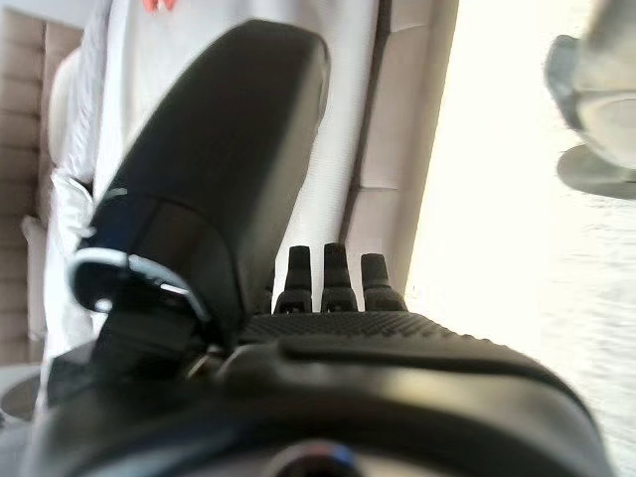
The extra depth of the surface at (x=44, y=177) over the surface at (x=605, y=392) is 134 centimeters.
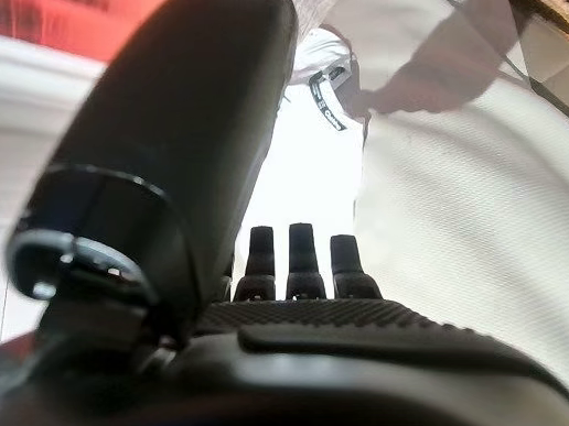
The extra depth of the surface at (x=330, y=199) over the surface at (x=259, y=248) is 27 centimeters.
